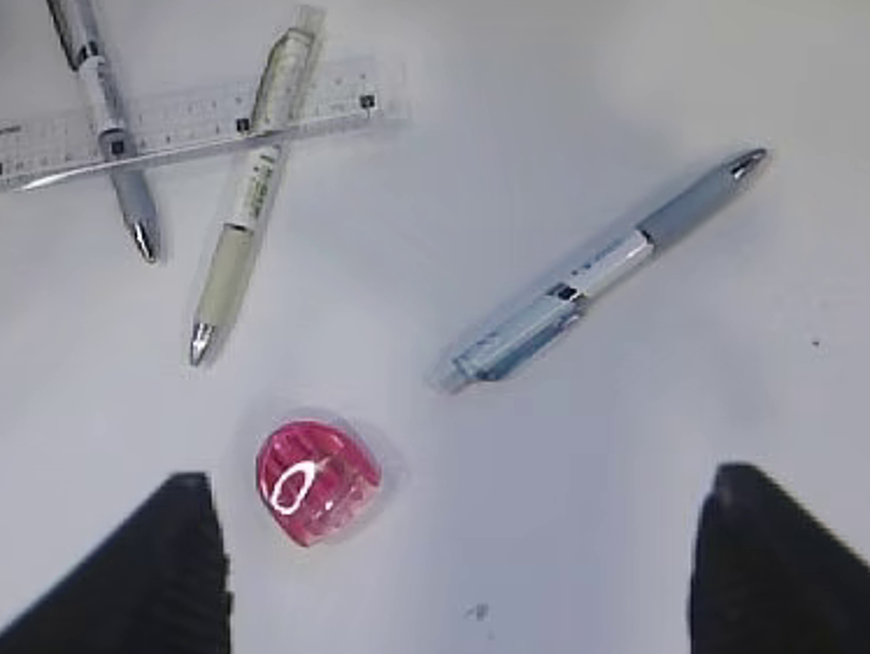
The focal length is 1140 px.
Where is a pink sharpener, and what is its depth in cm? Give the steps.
Pixel: (319, 482)
Edge pixels: (280, 428), (352, 525)
Span in the image = √((352 − 280)² + (525 − 428)²) = 121 px
Physical span ≈ 4.3 cm
Depth = focal length × physical span ÷ span in the image = 1140 × 4.3 ÷ 121 = 40.5 cm
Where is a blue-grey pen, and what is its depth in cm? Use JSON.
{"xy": [601, 271], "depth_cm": 41.4}
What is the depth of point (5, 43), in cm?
48.0
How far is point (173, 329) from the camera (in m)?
0.440
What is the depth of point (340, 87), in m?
0.451
